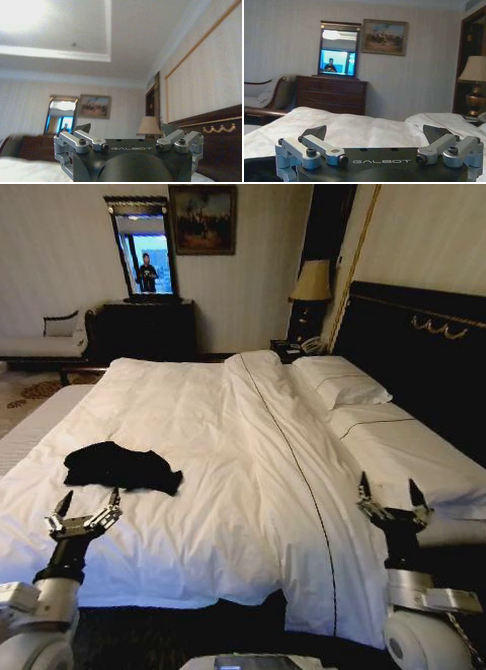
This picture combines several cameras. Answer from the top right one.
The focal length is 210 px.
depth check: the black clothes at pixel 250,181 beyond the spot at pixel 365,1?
No.
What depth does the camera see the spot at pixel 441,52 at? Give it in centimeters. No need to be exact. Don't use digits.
Three hundred seventy-four centimetres.
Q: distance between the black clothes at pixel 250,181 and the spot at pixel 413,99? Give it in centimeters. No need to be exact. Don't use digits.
Three hundred forty-five centimetres.
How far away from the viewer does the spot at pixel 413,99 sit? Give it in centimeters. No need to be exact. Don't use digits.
Three hundred eighty-two centimetres.
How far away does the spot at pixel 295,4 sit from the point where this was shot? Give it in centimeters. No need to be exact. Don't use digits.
Three hundred seventy-seven centimetres.
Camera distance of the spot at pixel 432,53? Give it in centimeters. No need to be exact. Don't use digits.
Three hundred seventy-five centimetres.
